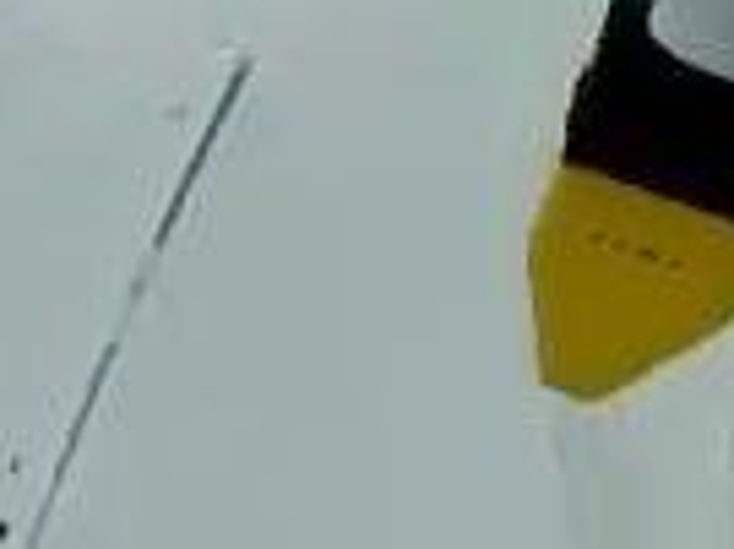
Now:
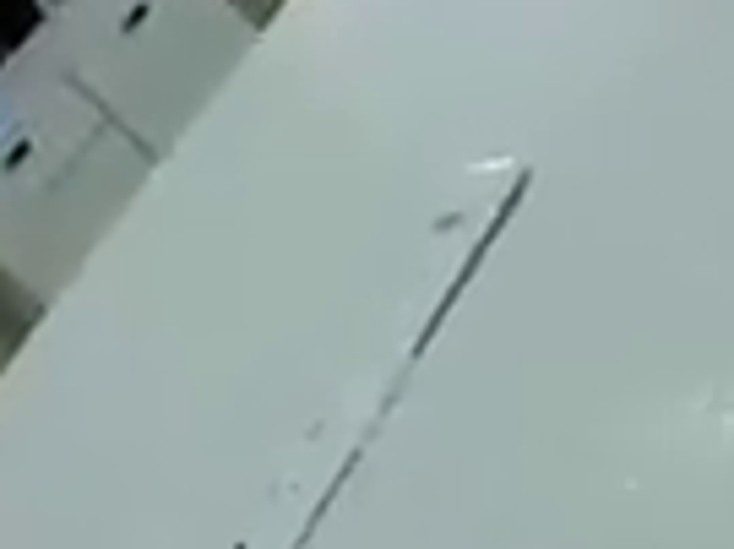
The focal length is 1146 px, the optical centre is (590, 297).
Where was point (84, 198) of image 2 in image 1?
out of view
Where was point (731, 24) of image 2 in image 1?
out of view
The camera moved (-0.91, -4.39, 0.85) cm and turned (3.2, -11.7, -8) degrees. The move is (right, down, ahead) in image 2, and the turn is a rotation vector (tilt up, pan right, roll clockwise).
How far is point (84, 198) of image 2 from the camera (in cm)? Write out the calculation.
Same point in image 1: out of view, so can't triangulate
Depth by eye ≈ 218.6 cm
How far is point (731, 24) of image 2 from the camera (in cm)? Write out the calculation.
Same point in image 1: out of view, so can't triangulate
Depth by eye ≈ 57.5 cm
